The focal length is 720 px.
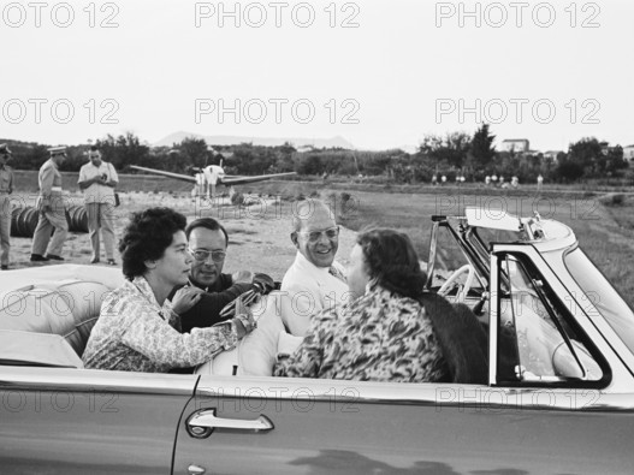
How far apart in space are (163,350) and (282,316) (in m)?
0.66

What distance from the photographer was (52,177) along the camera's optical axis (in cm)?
1115

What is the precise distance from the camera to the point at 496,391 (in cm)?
242

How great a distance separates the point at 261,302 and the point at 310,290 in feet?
0.83

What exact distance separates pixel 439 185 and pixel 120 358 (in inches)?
602

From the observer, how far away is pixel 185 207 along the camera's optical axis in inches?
773

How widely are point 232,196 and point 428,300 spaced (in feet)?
50.4

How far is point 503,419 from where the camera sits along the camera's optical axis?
2381 mm

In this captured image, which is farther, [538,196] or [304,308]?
[538,196]

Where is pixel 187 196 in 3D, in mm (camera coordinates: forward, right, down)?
(20572, -3727, -1173)

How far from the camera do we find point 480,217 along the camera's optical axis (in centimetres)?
312

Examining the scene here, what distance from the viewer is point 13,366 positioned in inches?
104

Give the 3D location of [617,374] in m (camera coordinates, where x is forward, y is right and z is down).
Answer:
(2.43, 1.02, 0.46)

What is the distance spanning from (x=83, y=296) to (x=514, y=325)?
79.6 inches

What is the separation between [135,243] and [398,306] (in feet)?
3.76

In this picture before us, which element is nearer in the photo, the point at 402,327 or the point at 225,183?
the point at 402,327

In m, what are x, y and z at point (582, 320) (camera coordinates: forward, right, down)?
(2.49, 0.92, 0.29)

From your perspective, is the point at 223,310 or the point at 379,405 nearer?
the point at 379,405

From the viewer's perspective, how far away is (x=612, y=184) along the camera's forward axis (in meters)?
16.5

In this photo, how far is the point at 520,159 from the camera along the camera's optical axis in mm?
16137

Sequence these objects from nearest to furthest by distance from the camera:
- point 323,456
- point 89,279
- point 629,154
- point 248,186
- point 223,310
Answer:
point 323,456 → point 223,310 → point 89,279 → point 629,154 → point 248,186

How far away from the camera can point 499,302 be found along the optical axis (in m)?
2.47

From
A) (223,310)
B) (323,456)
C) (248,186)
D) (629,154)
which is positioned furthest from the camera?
(248,186)
